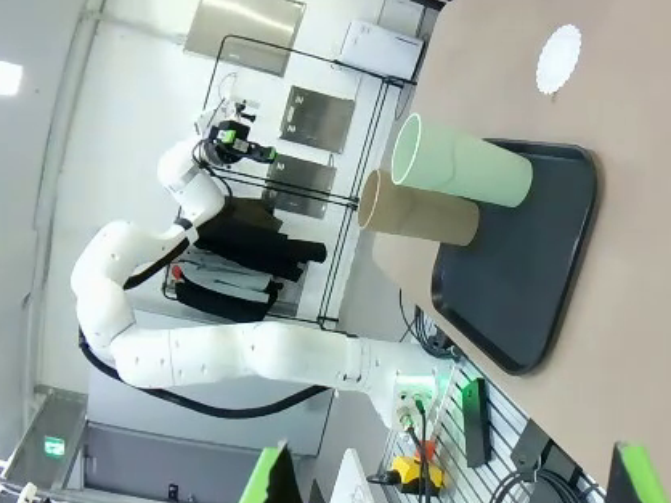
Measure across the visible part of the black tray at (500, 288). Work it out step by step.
Real size: about 26.3 cm
Edges: (480, 347), (546, 144)
Size in pixels = sqrt((546 - 480)^2 + (347 - 144)^2) = 213 px
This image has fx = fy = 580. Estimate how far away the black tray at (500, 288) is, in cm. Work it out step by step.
Distance = focal length * real size / size in pixels = 580 * 26.3 / 213 = 71.6 cm
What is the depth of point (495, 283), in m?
0.733
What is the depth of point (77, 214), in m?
4.053
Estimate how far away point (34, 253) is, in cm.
378.5
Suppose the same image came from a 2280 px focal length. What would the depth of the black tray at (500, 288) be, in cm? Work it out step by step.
Distance = focal length * real size / size in pixels = 2280 * 26.3 / 213 = 281.5 cm
